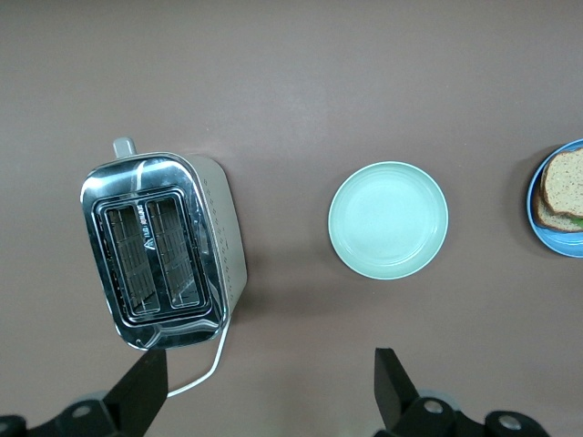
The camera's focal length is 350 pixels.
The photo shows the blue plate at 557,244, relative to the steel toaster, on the right.
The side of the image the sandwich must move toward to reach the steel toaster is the left.
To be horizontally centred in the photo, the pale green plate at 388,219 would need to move left.
